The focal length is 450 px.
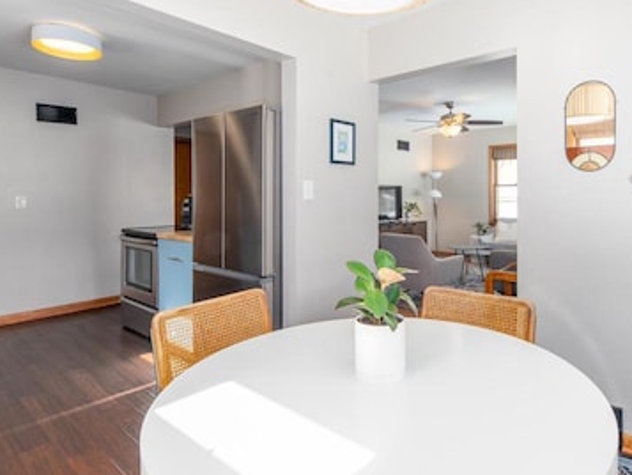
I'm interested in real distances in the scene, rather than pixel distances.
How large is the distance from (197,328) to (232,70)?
299cm

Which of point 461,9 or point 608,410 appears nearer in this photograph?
point 608,410

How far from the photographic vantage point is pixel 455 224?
8.13m

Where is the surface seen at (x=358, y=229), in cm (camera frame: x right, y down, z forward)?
(31, -7, 310)

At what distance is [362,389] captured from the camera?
110 centimetres

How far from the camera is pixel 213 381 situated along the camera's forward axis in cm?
117

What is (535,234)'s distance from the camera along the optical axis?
2.27 meters

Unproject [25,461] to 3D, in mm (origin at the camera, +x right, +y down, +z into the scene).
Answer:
(-1261, 975, 2327)

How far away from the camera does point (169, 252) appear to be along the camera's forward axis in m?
3.79

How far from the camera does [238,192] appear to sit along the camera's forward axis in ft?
9.88

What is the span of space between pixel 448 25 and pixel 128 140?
382 centimetres

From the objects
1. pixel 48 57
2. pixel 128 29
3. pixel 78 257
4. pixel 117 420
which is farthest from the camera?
pixel 78 257

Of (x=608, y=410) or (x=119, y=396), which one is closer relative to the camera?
(x=608, y=410)

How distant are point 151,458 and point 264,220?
2.02 metres

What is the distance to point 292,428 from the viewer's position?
3.09 feet

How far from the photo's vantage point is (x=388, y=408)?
1.00 m

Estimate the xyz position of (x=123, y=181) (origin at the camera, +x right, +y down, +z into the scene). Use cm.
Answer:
(-202, -63, 515)

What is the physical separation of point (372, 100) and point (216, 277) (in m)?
1.63

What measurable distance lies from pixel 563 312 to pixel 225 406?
186cm

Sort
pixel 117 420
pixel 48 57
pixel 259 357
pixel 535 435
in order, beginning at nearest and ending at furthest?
pixel 535 435
pixel 259 357
pixel 117 420
pixel 48 57

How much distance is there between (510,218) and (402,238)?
139 inches

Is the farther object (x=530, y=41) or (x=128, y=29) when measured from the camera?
(x=128, y=29)

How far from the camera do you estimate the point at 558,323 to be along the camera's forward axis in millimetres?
2227
